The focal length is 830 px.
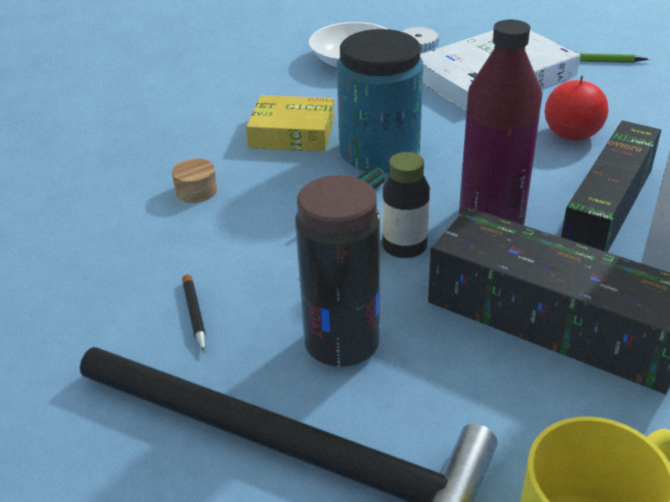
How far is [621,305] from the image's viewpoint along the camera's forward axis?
2.023ft

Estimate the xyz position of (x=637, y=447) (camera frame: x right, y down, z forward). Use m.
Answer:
(0.183, 0.119, 0.503)

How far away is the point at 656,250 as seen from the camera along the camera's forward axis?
71.8cm

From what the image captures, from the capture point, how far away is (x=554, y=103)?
0.890m

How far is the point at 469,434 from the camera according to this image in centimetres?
57.2

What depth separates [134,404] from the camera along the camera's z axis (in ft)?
2.089

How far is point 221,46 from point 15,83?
10.73 inches

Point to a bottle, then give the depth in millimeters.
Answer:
[405, 207], 729 millimeters

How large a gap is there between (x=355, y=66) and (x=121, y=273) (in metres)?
0.299

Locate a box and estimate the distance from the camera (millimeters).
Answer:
(291, 123), 911 millimeters

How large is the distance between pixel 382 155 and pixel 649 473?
0.449m

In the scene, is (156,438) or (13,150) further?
(13,150)

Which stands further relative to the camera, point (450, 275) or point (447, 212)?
point (447, 212)

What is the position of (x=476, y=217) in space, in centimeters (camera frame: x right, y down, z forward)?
(12.1, -2.8, 70.8)

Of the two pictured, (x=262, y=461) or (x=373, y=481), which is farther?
(x=262, y=461)

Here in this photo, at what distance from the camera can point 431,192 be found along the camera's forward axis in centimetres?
84.6

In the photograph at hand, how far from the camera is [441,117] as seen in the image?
38.00 inches

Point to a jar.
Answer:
[339, 268]

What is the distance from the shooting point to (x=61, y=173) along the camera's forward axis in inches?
35.30

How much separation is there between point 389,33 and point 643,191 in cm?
30.3
